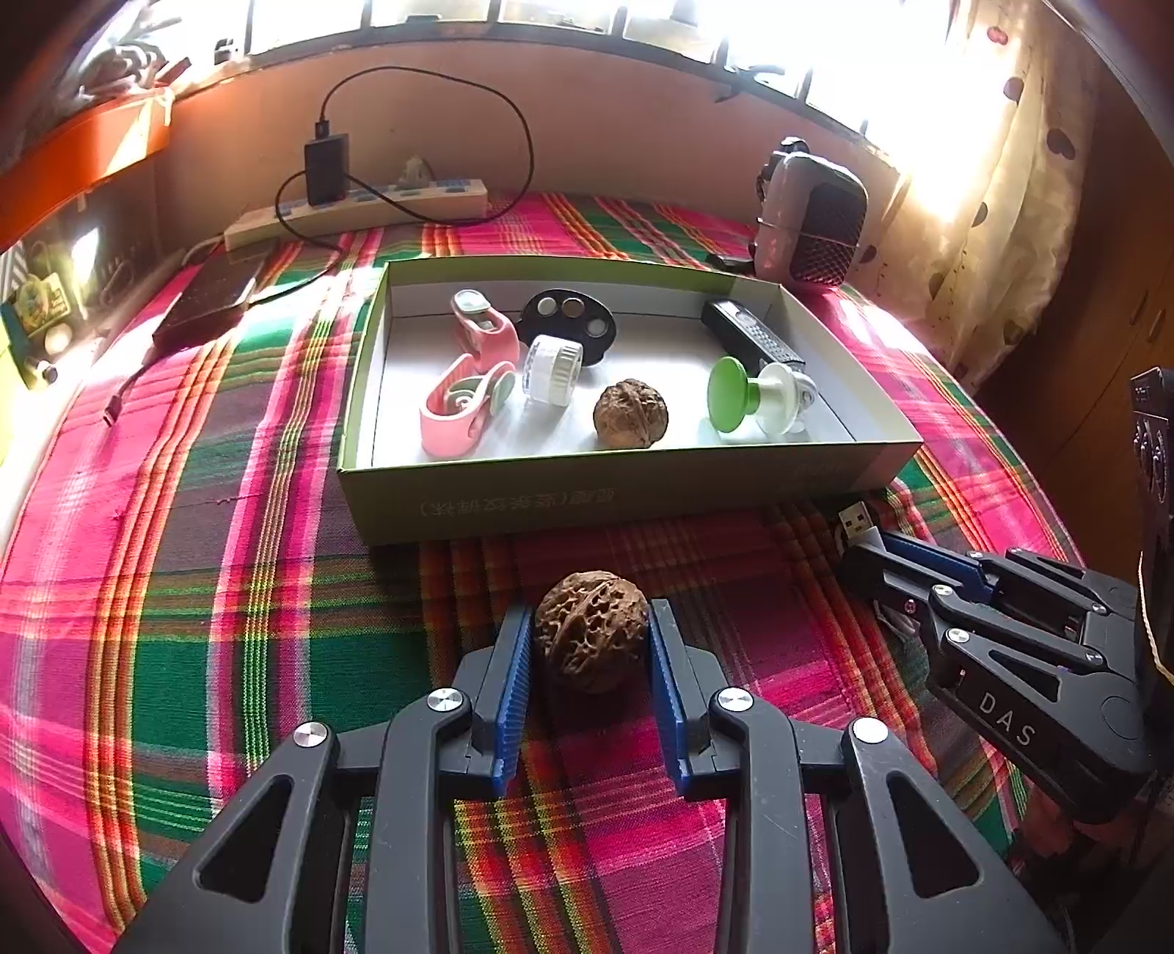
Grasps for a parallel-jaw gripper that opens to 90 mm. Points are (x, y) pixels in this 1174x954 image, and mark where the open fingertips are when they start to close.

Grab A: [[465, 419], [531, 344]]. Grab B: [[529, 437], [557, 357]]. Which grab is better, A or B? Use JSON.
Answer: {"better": "B", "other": "slips"}

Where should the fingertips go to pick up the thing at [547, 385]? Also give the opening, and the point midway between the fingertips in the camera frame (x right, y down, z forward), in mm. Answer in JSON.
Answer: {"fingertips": [[485, 363], [624, 415]], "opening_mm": 67, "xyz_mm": [-15, -47, 188]}

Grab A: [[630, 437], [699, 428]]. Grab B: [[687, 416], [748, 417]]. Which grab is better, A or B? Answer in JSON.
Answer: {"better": "B", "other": "misses"}

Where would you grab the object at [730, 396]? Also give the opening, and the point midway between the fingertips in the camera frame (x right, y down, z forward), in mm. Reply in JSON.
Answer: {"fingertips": [[699, 370], [741, 472]], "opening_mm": 69, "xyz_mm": [59, -37, 195]}

